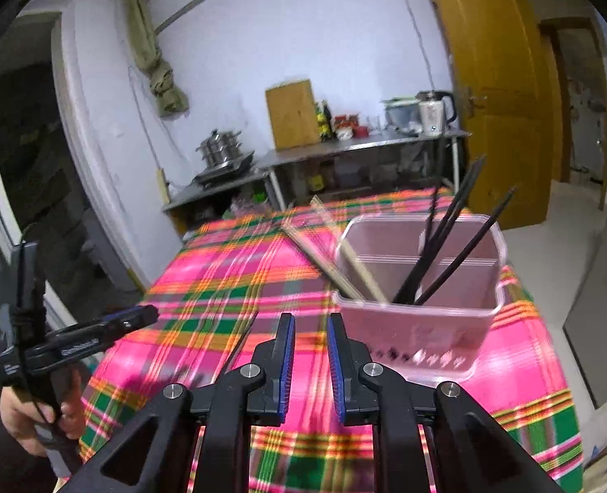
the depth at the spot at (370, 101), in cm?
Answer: Approximately 140.4 centimeters
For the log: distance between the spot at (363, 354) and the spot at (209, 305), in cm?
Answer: Approximately 39.7 centimeters
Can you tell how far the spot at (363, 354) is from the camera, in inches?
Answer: Approximately 3.5 inches
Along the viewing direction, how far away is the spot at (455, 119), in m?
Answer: Approximately 1.120 meters
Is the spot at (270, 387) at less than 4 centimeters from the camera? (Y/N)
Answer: N
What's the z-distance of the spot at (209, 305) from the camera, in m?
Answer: Approximately 0.429 meters
